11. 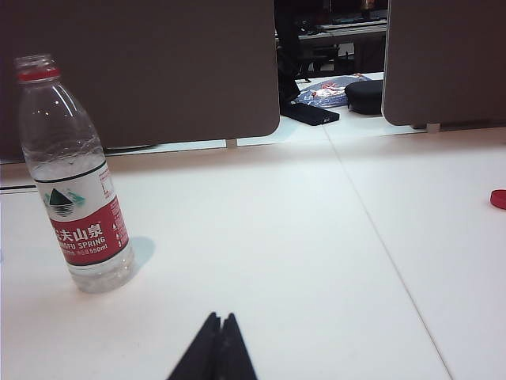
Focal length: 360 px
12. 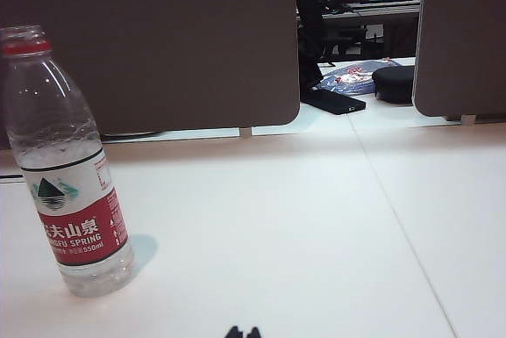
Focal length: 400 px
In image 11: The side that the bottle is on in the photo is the left.
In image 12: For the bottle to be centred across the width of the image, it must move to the right.
